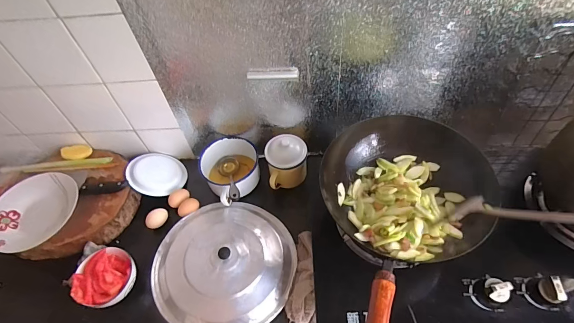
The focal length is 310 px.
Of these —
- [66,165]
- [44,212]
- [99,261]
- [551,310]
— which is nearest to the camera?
[551,310]

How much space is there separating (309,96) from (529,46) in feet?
1.44

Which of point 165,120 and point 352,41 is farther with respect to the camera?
point 165,120

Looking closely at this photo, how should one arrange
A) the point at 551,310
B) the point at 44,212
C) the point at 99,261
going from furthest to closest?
the point at 44,212, the point at 99,261, the point at 551,310

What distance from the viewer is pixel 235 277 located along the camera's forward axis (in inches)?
25.39

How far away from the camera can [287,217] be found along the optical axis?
0.83 m

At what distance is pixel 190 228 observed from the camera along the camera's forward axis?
72.7 centimetres

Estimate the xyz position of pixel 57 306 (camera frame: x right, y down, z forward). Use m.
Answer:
(-0.579, 0.365, 0.789)

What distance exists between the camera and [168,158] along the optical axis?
0.85m

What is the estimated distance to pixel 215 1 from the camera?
1.769 ft

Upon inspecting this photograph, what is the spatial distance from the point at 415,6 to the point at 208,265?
63.7 cm

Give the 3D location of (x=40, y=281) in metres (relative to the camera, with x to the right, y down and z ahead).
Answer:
(-0.609, 0.296, 0.771)

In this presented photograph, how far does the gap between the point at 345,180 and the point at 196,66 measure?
1.272ft

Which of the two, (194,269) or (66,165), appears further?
(66,165)

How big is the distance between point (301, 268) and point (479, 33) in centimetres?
58.3

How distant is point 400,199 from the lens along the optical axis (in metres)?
0.56

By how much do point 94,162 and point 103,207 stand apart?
0.15m

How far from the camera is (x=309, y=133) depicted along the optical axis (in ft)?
2.67

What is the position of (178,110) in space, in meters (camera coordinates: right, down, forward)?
(-0.262, -0.122, 0.751)

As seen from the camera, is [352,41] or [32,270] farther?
[32,270]

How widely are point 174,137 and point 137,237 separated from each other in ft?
0.92

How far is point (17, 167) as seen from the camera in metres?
0.85

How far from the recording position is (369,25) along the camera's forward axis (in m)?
0.58
